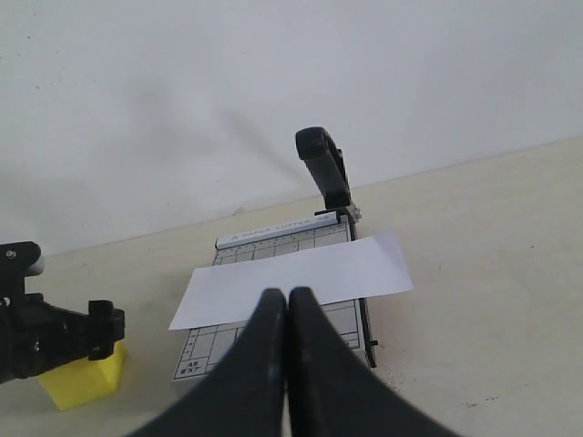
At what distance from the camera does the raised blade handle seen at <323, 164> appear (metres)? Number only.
0.287

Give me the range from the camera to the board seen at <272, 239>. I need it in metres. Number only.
0.564

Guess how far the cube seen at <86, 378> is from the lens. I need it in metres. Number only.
0.437

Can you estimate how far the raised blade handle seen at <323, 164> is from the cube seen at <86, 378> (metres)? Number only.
0.329

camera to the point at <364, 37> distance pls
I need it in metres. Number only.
0.574

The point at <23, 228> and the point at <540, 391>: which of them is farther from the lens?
point at <23, 228>

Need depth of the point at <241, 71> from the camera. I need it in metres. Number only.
0.610

